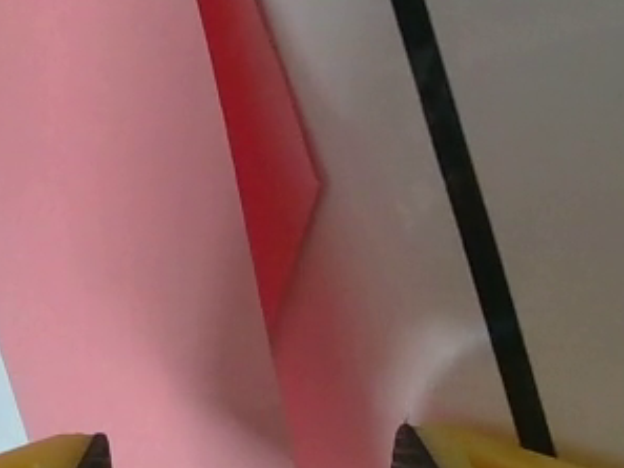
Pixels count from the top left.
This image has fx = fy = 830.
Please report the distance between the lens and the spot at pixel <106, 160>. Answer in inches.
4.9 in
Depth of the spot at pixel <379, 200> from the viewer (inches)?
3.7 in
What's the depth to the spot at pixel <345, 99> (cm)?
9.1 cm
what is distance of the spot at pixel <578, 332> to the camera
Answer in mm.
83 mm
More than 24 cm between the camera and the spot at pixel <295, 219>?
no
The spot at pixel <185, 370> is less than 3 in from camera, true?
no
